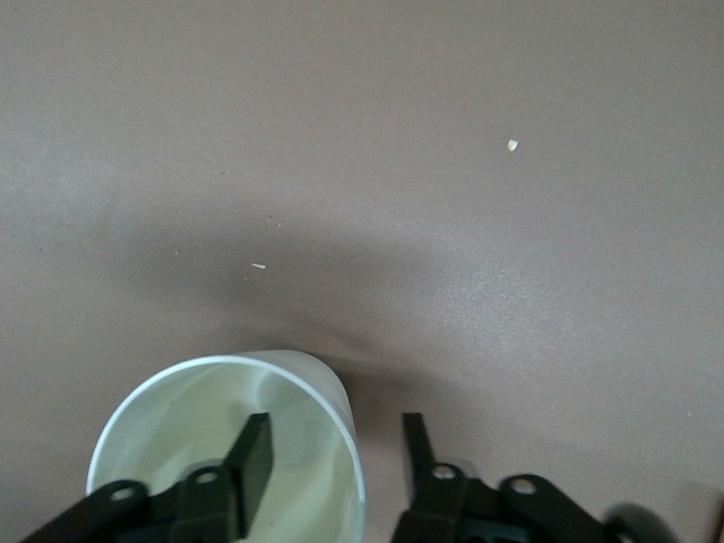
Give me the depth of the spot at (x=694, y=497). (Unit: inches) Close to 7.5 inches.
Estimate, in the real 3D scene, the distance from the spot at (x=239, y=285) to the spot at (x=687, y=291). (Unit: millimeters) ~201 millimeters
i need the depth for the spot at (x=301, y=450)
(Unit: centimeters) Roughly 19.2 centimeters.
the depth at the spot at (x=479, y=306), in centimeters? It's 19.6 centimeters away.
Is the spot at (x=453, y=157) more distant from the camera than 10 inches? No
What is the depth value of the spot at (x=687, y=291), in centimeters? It's 19.3 centimeters away.
